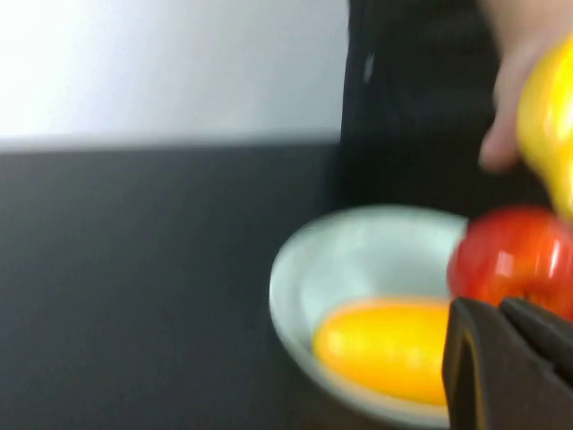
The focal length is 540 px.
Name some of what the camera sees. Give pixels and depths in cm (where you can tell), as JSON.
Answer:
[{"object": "apple", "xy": [510, 260], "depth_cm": 29.8}, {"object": "banana", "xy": [551, 125]}]

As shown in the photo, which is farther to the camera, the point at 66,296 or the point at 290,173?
the point at 290,173

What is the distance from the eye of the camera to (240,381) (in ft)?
0.95

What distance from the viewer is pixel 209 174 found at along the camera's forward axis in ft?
1.47

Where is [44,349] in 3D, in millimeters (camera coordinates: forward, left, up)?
(304, 132, -68)

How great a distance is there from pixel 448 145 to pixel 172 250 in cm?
27.3

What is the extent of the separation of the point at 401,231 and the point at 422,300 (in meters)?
0.07

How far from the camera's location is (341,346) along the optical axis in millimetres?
279

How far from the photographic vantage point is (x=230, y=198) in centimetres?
42.2

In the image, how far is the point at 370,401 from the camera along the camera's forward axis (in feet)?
0.88

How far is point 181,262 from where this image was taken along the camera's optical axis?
1.185 feet

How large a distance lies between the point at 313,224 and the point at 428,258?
83 mm

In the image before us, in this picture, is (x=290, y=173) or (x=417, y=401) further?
(x=290, y=173)

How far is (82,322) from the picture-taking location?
0.32 m

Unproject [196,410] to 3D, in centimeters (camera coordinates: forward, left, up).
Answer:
(27.6, 4.4, -9.3)

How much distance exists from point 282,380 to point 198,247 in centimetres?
12.3

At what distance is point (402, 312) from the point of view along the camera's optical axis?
0.28 m
